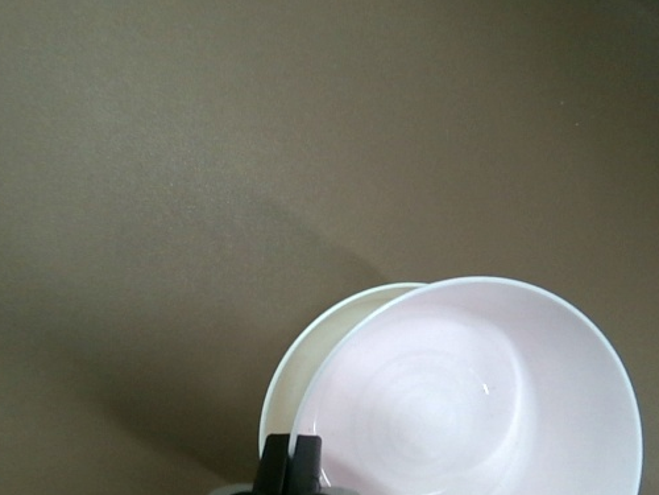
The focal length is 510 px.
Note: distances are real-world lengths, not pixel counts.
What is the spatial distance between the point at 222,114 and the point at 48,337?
122 millimetres

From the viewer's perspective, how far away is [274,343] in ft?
0.763

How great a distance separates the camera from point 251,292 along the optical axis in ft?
0.759

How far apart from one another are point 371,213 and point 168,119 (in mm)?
101

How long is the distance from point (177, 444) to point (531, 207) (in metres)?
0.208

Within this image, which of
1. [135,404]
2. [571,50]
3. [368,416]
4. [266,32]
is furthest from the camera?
[571,50]

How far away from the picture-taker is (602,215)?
27.7 centimetres

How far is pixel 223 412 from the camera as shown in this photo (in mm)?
226

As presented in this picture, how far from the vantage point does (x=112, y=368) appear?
0.708 feet

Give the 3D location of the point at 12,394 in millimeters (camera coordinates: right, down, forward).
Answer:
(-131, 61, 206)

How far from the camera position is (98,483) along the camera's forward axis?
0.212 m

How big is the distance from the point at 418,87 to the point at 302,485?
0.195 meters

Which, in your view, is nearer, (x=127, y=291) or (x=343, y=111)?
(x=127, y=291)

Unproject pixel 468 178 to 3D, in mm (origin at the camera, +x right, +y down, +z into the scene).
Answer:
(70, -34, 259)

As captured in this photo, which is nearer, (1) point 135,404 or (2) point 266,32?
(1) point 135,404

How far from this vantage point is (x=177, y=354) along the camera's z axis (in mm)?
222

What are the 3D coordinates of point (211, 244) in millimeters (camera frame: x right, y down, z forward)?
(-53, -1, 228)

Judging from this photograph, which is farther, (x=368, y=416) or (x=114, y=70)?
(x=114, y=70)

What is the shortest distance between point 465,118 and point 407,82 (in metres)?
0.035

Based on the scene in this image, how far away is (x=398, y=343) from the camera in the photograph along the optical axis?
0.194 meters

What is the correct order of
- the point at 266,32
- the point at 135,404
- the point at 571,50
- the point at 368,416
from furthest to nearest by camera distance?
the point at 571,50 → the point at 266,32 → the point at 135,404 → the point at 368,416

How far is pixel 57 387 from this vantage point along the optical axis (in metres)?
0.210

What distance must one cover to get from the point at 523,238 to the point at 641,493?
15.9cm
